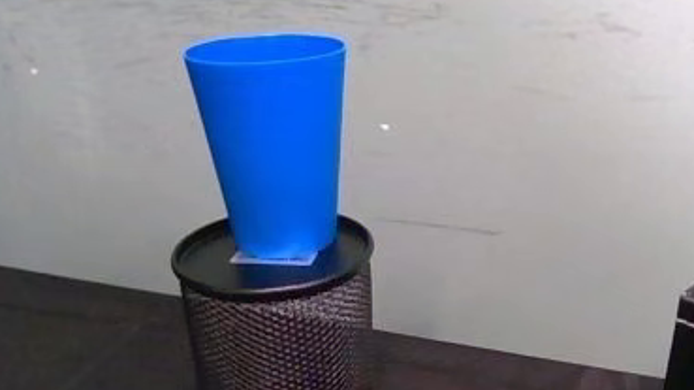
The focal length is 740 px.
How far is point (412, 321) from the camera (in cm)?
76.2
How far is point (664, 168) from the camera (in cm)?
59.5
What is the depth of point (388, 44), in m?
0.629
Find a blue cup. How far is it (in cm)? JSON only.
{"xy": [268, 91], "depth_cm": 26.8}
